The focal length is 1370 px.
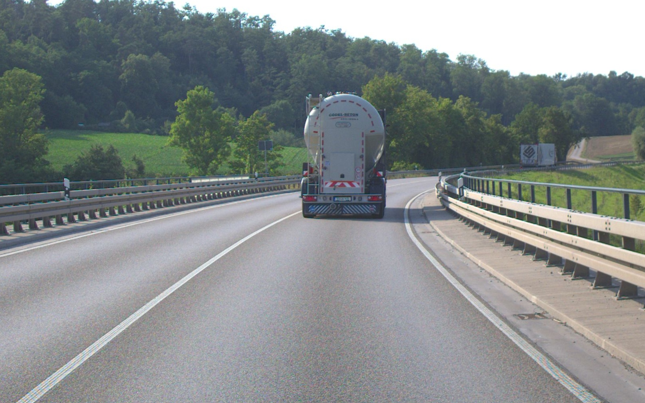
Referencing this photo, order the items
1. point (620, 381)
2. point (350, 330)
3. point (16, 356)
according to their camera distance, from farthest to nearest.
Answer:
point (350, 330)
point (16, 356)
point (620, 381)

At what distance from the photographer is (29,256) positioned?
20.1 meters

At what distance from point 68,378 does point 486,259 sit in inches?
469

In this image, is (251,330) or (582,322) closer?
(251,330)

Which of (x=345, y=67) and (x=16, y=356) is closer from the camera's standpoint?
(x=16, y=356)

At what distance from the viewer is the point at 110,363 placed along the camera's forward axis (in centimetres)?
963

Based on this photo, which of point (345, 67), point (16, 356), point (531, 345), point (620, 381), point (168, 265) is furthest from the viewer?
point (345, 67)

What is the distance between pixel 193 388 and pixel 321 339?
8.59 ft

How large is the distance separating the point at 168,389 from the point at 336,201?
106 ft

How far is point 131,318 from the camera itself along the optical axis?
1231 cm

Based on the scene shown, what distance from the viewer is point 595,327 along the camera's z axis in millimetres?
11849

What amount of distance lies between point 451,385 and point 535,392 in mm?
540

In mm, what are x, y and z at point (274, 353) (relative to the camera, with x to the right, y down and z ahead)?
(-352, 1111, 10113)

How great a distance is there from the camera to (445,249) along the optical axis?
21.9 metres

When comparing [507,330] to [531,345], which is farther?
[507,330]

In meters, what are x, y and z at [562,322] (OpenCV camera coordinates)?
(2.15, 1.07, 12.27)

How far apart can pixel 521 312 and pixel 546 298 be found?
1279mm

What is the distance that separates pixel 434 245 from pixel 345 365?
13.9 m

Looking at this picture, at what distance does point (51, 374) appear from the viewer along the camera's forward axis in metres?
9.13

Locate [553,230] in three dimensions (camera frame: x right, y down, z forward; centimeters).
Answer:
(309, 39, 1839)

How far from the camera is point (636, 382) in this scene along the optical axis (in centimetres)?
898

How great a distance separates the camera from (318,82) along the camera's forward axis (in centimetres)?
4109

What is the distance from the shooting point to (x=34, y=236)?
25.2 meters
